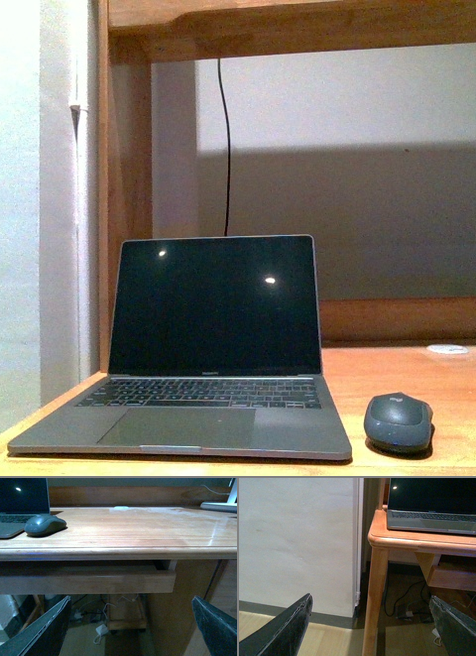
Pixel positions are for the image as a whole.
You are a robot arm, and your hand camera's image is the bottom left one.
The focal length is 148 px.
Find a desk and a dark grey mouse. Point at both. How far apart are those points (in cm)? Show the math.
Desk: at (122, 582), depth ≈ 30.9 cm
Dark grey mouse: at (44, 524), depth ≈ 31.2 cm
Offset across the image ≈ 20.6 cm
Depth offset = 31.2 - 30.9 = 0.3 cm
Straight-line distance = √(offset across the image² + depth offset²) = √(20.6² + 0.3²) = 20.6 cm
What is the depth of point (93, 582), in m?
0.307
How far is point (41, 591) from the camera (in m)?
0.312
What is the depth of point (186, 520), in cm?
46.2
